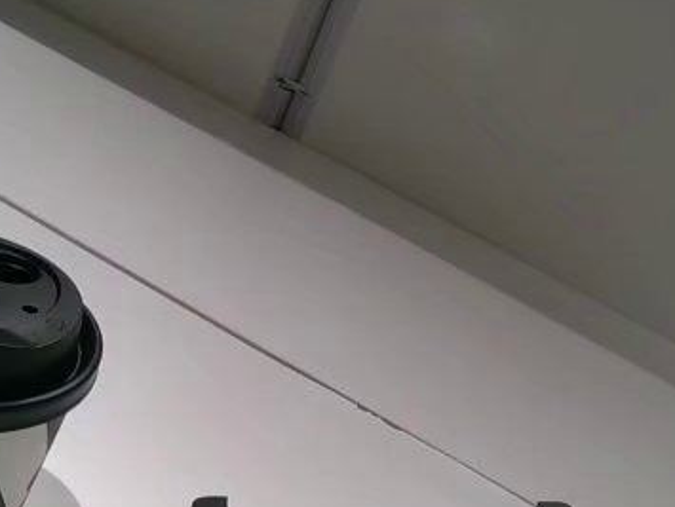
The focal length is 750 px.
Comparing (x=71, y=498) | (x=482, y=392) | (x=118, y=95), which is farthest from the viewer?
(x=118, y=95)

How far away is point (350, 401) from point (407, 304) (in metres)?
0.204

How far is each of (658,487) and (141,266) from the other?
0.433 metres

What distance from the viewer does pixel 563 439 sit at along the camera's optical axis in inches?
22.68

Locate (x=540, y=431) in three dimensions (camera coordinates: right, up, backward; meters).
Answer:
(0.158, -0.139, -0.570)

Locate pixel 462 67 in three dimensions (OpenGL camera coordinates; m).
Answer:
(0.150, 0.221, -0.915)

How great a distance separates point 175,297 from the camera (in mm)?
486

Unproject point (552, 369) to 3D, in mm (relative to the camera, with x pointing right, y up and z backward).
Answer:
(201, -109, -691)

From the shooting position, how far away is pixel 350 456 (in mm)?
422

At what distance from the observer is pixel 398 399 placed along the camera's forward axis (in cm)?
50.9

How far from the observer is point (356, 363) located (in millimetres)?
526

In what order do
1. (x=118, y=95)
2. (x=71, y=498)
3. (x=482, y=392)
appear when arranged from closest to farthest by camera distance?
(x=71, y=498)
(x=482, y=392)
(x=118, y=95)

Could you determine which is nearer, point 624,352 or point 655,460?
point 655,460

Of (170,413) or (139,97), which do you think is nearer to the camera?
(170,413)

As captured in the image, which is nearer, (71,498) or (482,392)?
(71,498)

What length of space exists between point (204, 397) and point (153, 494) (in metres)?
0.085

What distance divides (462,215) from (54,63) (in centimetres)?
51.0

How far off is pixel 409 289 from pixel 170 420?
1.184ft

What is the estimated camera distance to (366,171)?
3.211 ft

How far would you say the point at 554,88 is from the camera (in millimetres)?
901

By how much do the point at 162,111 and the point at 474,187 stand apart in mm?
392

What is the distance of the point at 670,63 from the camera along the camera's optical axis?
0.866 meters

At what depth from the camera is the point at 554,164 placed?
928 mm
